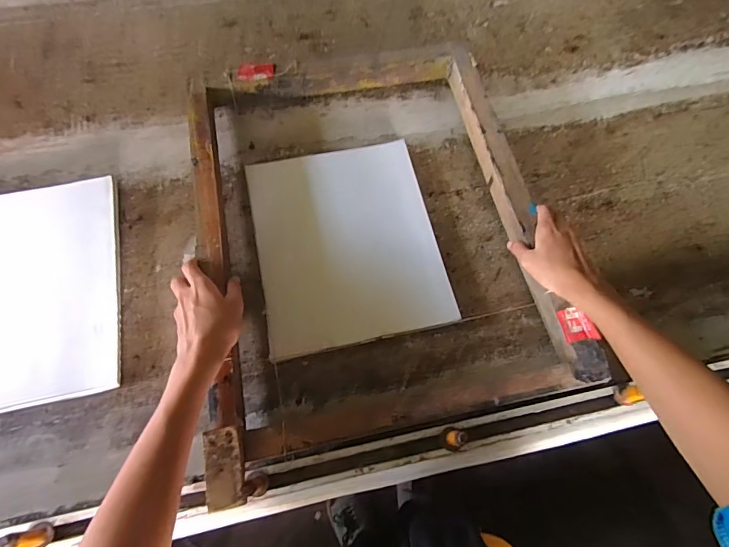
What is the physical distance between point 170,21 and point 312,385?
2.048 ft

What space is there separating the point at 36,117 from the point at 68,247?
244 millimetres

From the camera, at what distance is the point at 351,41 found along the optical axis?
27.56 inches

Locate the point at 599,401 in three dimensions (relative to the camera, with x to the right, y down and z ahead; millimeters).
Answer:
(246, 134, 453)

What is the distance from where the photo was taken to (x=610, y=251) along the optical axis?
0.557 metres

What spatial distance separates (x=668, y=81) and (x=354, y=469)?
75.4 cm

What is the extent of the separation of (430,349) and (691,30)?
0.733 metres

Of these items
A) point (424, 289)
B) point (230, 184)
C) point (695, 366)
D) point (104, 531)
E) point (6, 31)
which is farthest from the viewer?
point (6, 31)

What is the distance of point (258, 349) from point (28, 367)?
24.3cm

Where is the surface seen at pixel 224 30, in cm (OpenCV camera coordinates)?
(-22.5, -39.2, 70.1)

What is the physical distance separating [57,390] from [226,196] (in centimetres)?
28.9

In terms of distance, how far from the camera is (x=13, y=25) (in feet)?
2.261

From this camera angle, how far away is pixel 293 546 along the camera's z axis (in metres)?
1.158

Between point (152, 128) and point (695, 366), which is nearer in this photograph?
point (695, 366)

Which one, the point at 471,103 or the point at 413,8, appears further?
the point at 413,8

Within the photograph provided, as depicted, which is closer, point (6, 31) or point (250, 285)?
point (250, 285)

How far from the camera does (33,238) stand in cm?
52.2

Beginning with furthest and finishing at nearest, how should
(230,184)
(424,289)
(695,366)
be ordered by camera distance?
(230,184), (424,289), (695,366)

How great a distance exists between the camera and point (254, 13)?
2.377 ft

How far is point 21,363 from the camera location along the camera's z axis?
0.471 metres

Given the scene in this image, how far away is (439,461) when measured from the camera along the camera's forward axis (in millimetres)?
452

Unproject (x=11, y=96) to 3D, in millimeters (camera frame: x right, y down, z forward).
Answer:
(-511, -256, 632)

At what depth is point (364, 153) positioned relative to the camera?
22.94 inches
